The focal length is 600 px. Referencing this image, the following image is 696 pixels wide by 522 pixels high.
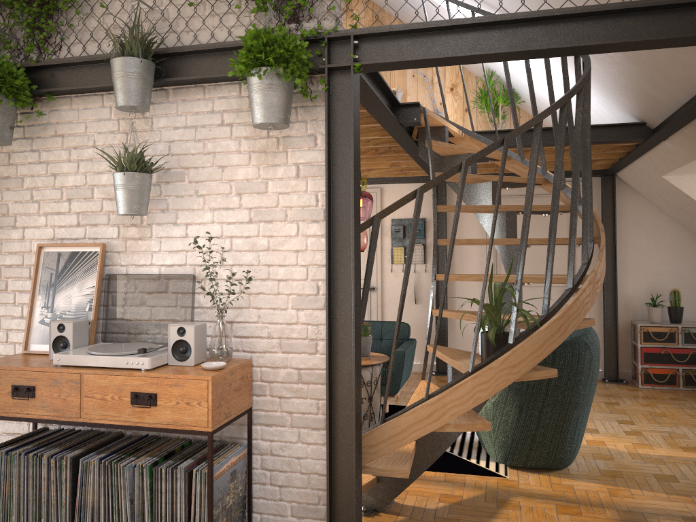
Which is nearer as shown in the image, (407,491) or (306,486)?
(306,486)

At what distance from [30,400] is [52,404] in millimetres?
118

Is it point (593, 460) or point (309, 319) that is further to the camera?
point (593, 460)

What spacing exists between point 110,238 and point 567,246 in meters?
5.47

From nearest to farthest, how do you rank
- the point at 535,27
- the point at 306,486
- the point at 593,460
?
the point at 535,27
the point at 306,486
the point at 593,460

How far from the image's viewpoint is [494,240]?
12.7 ft

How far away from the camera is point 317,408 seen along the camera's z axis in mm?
2891

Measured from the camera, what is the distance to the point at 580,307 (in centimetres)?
314

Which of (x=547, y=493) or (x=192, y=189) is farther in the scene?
(x=547, y=493)

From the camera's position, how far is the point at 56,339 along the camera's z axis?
2957mm

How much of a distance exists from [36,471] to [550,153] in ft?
15.4

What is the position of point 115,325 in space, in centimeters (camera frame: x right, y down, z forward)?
(-121, 47, 314)

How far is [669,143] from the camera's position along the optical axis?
15.7 feet

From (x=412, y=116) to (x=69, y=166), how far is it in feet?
7.16

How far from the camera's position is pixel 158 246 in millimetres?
3127

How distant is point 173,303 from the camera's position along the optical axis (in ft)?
10.1

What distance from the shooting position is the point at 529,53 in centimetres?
264

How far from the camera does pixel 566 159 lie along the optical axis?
19.3 ft

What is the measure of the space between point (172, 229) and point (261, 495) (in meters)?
1.40

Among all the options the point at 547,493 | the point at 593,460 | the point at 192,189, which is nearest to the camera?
the point at 192,189

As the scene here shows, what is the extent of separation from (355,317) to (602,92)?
10.6 feet

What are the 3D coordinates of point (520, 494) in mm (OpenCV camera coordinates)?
(1055, 1581, 3675)

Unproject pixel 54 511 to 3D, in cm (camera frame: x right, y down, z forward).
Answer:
(-133, 125, 273)
